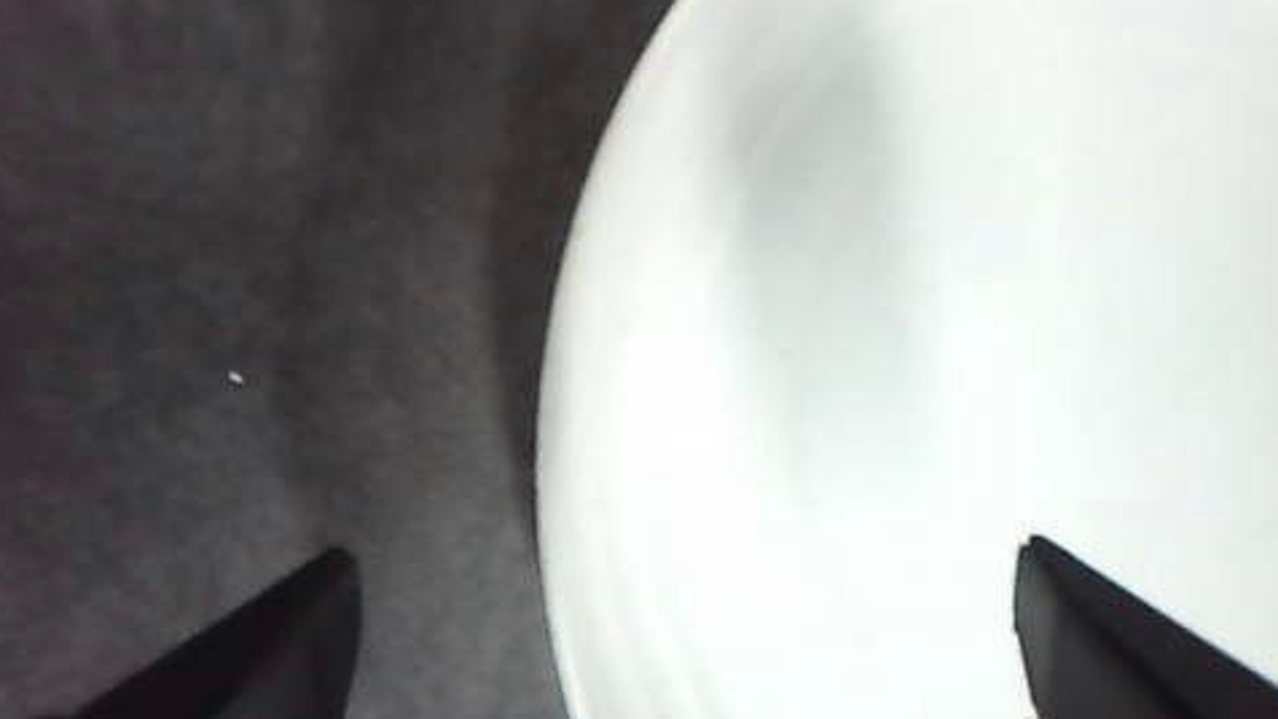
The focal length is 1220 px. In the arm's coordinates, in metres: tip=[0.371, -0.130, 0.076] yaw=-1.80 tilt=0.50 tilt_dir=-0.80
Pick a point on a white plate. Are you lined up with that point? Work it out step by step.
White plate: at (1072, 309)
Spot straight below the gripper: (622, 532)
Gap right in the image ≈ 0.074 m
Gap up in the image ≈ 0.030 m
Image right, in the arm's axes = (cos(yaw), sin(yaw)) = (cos(-1.80), sin(-1.80)) = (-0.227, -0.974)
Image up, in the arm's axes = (-sin(yaw), cos(yaw)) = (0.974, -0.227)
Move = gap right · image right + gap up · image up = 0.074 · (-0.227, -0.974) + 0.030 · (0.974, -0.227) = (0.012, -0.079) m
Goal = tip + move = (0.371, -0.130) + (0.012, -0.079) = (0.383, -0.209) m
Length of the move = √(0.012² + (-0.079)²) = 0.080 m
Lined up (within 0.02 m)? 0.080 ≥ 0.02, so no
